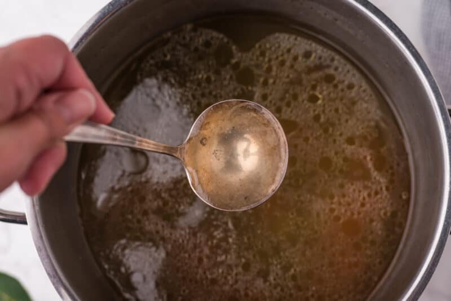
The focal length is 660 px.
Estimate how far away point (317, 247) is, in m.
0.480
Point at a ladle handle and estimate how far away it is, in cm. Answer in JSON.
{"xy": [117, 139], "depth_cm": 37.1}
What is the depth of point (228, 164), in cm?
44.3
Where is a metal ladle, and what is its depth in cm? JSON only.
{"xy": [217, 152], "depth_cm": 44.3}
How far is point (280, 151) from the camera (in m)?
0.452
